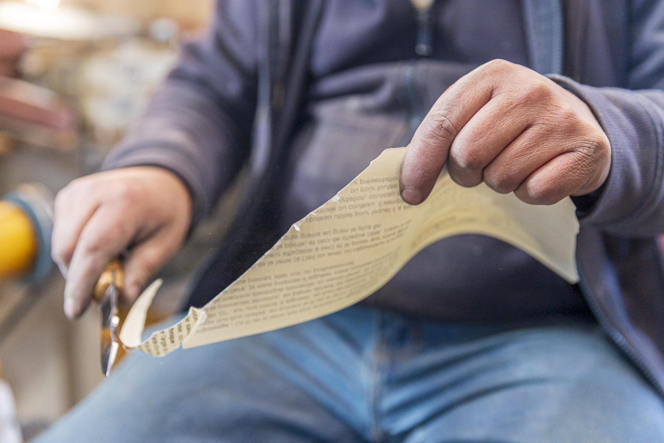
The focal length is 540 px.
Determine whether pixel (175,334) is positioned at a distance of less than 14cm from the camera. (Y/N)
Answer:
N.
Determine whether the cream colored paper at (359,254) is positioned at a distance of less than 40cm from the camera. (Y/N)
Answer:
Y.
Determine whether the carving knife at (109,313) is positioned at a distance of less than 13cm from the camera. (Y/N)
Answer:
N.
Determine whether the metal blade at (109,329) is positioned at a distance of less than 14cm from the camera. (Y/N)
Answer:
N.
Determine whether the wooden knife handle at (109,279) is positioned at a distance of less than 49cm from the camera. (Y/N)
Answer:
Y.
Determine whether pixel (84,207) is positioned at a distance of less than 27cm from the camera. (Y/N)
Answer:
N.
